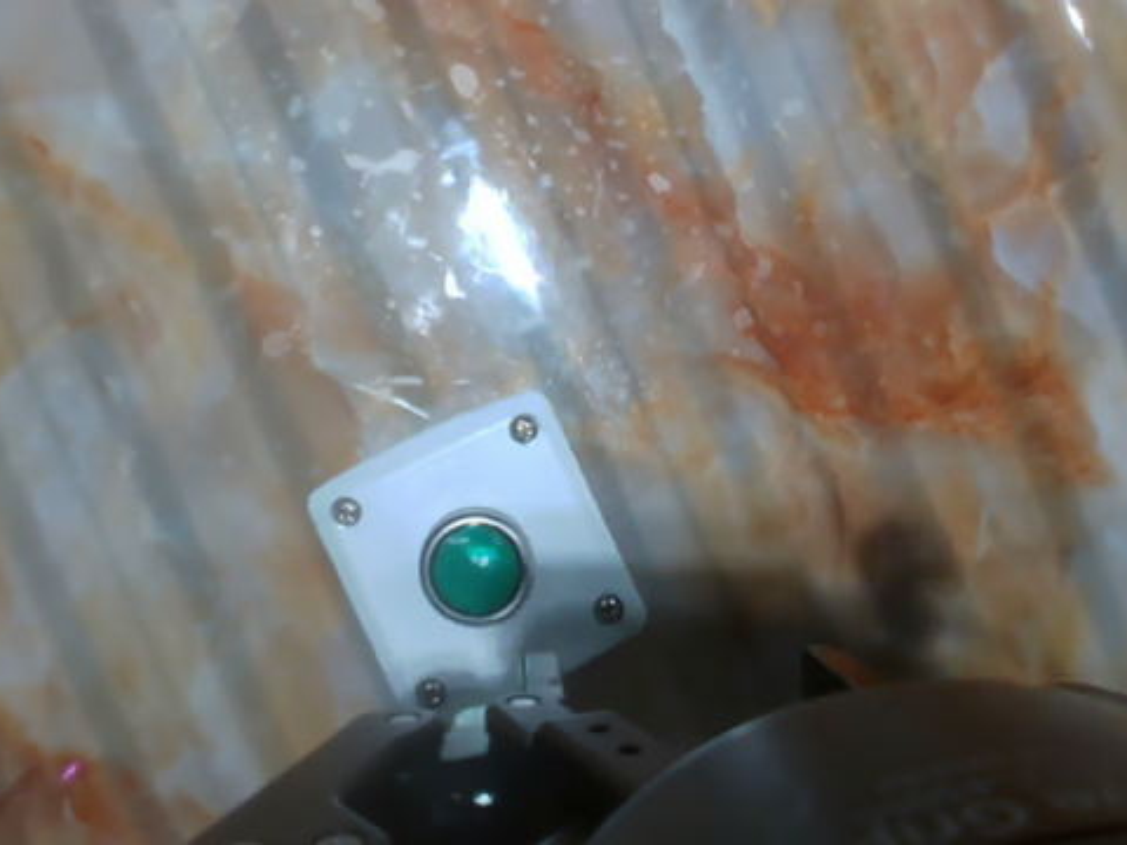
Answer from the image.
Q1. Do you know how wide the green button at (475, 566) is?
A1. 2.5 centimetres

